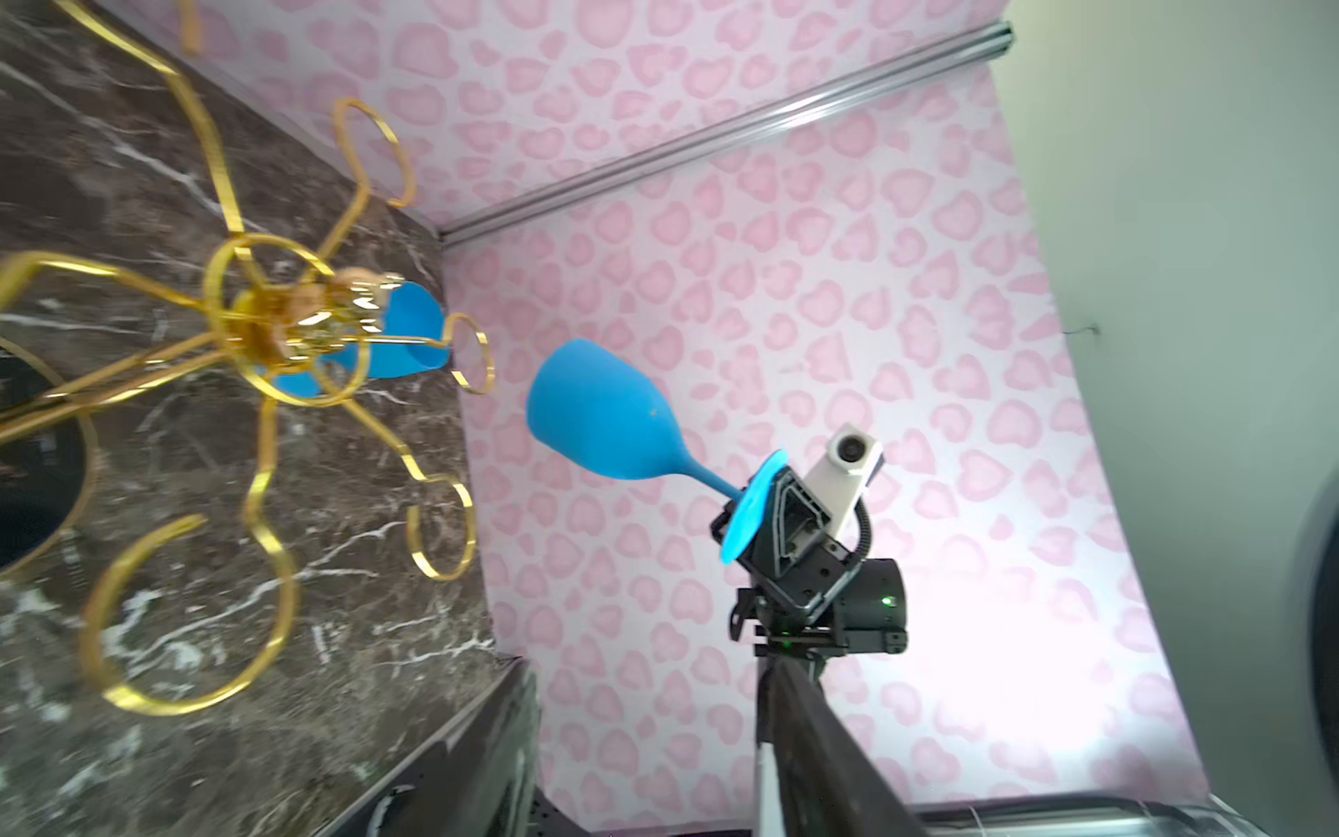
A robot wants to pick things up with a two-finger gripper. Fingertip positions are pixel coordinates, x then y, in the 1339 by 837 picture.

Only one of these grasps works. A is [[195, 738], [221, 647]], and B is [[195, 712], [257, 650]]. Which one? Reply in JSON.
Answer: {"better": "A", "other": "too_narrow"}

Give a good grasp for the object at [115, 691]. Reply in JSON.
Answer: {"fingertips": [[222, 638], [246, 706]]}

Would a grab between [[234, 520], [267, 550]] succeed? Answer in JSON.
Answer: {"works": false, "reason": "too_narrow"}

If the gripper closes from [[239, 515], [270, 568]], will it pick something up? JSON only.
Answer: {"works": false, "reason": "finger_hits_object"}

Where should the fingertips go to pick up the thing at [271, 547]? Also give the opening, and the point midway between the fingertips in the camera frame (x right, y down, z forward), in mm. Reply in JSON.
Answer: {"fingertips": [[213, 535], [272, 505]], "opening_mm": 55, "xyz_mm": [-368, 86, 425]}

